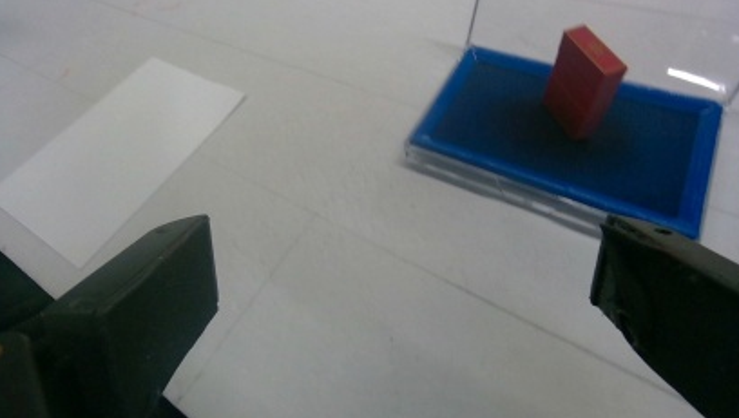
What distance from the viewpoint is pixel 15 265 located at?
0.221 m

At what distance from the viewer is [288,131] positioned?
0.247 meters

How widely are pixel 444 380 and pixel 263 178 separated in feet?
0.475

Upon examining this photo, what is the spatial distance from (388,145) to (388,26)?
0.373ft

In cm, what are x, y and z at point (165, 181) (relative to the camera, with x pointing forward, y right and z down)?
(23.8, -12.4, -1.7)

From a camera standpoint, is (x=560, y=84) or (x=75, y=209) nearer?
(x=560, y=84)

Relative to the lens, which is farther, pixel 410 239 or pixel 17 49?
pixel 17 49

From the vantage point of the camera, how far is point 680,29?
248 mm

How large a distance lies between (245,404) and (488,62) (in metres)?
0.221

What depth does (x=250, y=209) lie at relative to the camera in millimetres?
220

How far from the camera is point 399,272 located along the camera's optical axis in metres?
0.189

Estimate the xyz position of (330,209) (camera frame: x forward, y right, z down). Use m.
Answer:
(0.213, -0.021, 0.000)

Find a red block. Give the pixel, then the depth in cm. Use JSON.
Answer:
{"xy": [584, 80], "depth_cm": 17.4}

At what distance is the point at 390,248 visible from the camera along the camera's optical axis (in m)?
0.196

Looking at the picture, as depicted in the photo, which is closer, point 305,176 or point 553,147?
point 553,147

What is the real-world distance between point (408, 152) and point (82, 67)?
283 mm

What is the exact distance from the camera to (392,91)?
0.830 feet

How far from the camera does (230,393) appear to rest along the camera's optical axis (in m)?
0.171

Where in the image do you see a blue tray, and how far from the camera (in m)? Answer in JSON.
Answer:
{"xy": [672, 183], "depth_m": 0.178}
